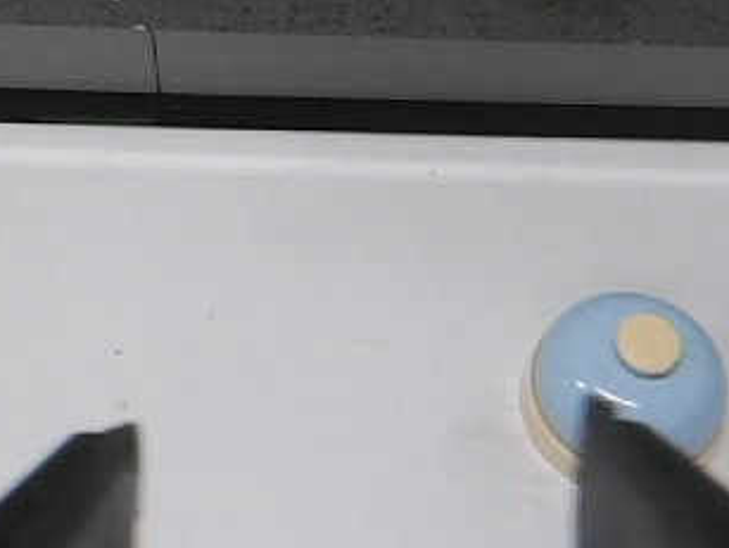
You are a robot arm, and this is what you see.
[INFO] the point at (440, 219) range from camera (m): 0.424
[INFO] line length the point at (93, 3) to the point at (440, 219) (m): 0.143
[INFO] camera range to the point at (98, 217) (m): 0.418
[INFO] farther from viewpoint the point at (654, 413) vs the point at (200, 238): point at (200, 238)
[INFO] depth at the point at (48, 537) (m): 0.095
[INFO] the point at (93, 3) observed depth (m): 0.381
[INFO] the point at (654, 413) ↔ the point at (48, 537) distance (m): 0.280
